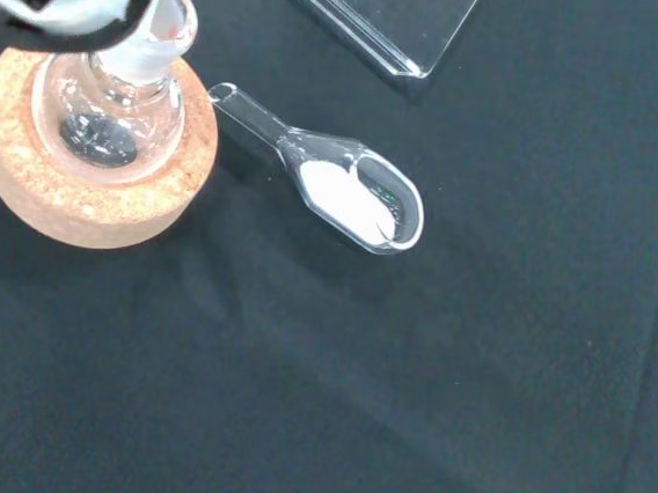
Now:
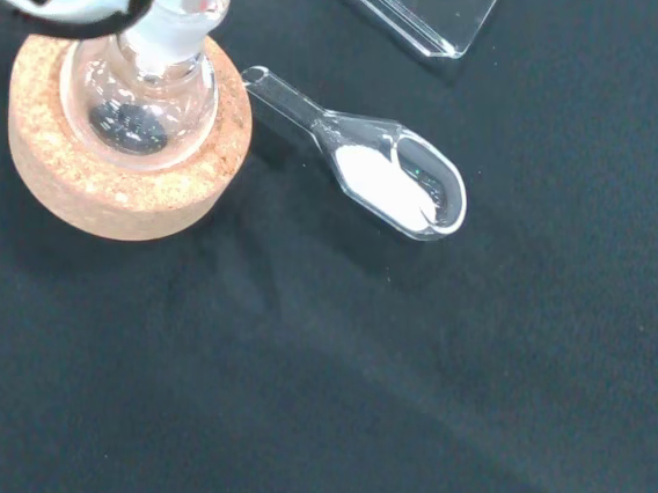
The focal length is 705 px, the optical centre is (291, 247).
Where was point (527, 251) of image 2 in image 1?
[483, 266]
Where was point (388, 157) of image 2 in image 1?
[349, 174]
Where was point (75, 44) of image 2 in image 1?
[49, 60]
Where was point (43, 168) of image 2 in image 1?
[13, 180]
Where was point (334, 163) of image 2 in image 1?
[298, 178]
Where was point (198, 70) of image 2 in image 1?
[166, 90]
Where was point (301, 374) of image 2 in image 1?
[259, 380]
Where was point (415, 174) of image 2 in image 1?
[376, 190]
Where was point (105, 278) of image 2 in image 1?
[72, 285]
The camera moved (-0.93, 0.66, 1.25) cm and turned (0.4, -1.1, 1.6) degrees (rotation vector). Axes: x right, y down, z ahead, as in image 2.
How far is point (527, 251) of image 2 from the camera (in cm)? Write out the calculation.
Match in image 1: (483, 266)
Lens distortion: small
With the camera's turn undone = (483, 266) rotated by (-0.4, 1.1, -1.6) degrees = (498, 265)
Disparity in x = 498 − 527 = -29 px
Pixels from centre = 498 − 291 = 207 px
Depth = (focal length × move right − pixels from centre × move ahead) ÷ disparity = (705 × (-0.93) − 207 × 1.25) ÷ (-29) = (-655.65 − 258.75) ÷ (-29) = -914.4 ÷ (-29) = 31.5 cm
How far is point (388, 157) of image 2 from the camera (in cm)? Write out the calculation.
Match in image 1: (349, 174)
Lens distortion: small
With the camera's turn undone = (349, 174) rotated by (-0.4, 1.1, -1.6) degrees = (361, 177)
Disparity in x = 361 − 388 = -27 px
Pixels from centre = 361 − 291 = 70 px
Depth = (focal length × move right − pixels from centre × move ahead) ÷ disparity = (705 × (-0.93) − 70 × 1.25) ÷ (-27) = (-655.65 − 87.5) ÷ (-27) = -743.15 ÷ (-27) = 27.5 cm
